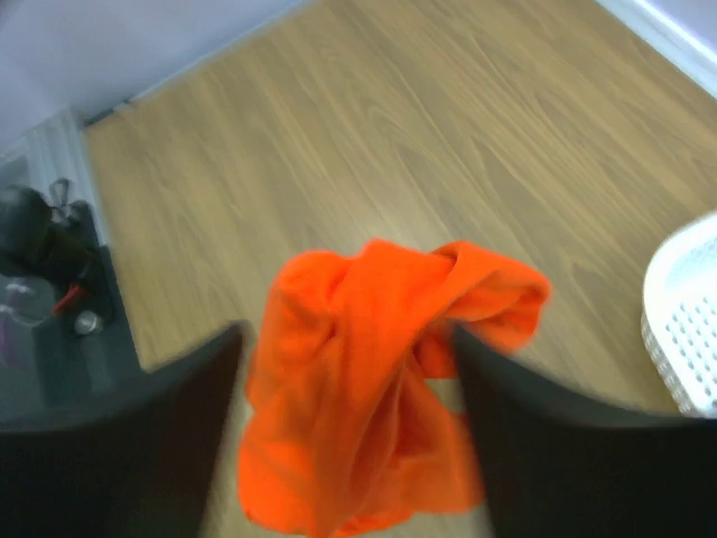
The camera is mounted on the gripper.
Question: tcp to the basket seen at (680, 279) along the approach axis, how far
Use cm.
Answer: 17.1cm

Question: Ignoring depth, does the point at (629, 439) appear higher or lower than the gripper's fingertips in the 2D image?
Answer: Lower

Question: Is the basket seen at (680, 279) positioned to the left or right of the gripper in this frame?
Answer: Right

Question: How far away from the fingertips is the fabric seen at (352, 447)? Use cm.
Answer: 3.7cm

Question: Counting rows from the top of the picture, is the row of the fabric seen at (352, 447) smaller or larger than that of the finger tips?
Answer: Larger

